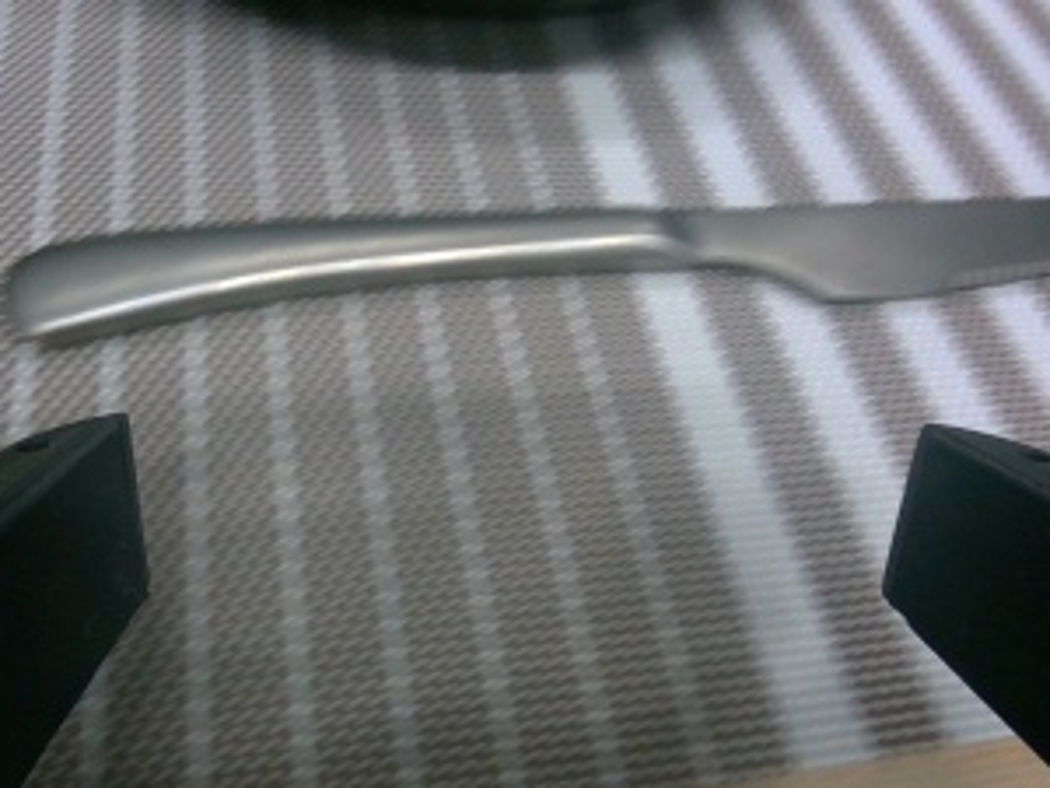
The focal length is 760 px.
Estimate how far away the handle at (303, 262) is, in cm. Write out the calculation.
Actual size ≈ 11.6 cm
Edges: (7, 298), (671, 218)
Size in pixels = √((671 - 7)² + (298 - 218)²) = 669 px
Depth = focal length × actual size / size in pixels = 760 × 11.6 / 669 = 13.2 cm
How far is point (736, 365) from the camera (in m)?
0.129
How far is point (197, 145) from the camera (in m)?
0.142
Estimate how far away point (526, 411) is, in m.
0.121
